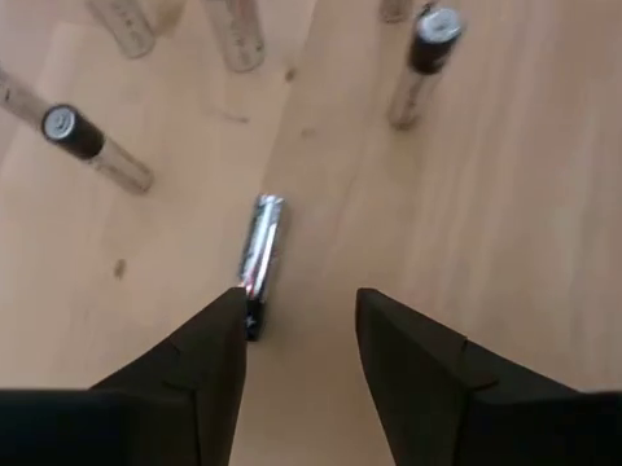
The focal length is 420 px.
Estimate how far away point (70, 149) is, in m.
0.104
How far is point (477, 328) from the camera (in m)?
0.120
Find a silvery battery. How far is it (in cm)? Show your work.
Pixel: (240, 52)
Edges: (217, 37), (259, 29)
Apparent span = sqrt((259 - 217)^2 + (37 - 29)^2) = 43 px
Actual span: about 1.3 cm
Depth = focal length * actual span / apparent span = 420 * 1.3 / 43 = 12.7 cm
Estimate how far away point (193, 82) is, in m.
0.148
